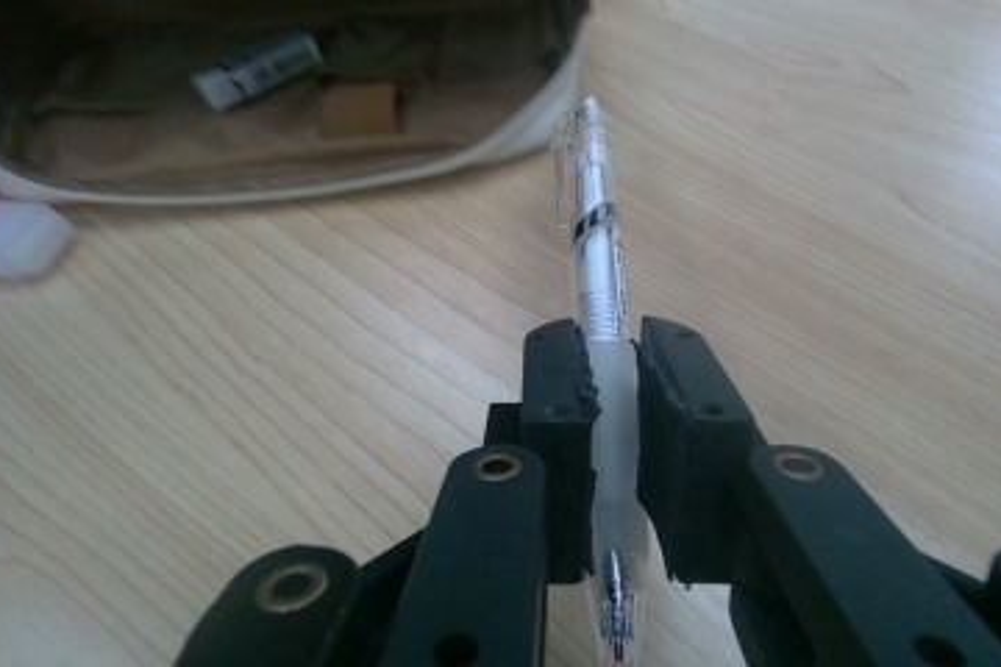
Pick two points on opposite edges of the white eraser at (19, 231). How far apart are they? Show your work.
True span ≈ 2.4 cm
Opposite edges: (19, 204), (19, 279)
Apparent span = 279 − 204 = 75 px
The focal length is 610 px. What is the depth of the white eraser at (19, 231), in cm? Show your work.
Depth = focal length × true span / apparent span = 610 × 2.4 / 75 = 19.5 cm
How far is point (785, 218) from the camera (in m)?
0.18
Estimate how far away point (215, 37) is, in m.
0.24
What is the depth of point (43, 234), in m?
0.19
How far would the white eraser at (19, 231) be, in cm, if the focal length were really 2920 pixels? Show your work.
Depth = focal length × true span / apparent span = 2920 × 2.4 / 75 = 93.4 cm
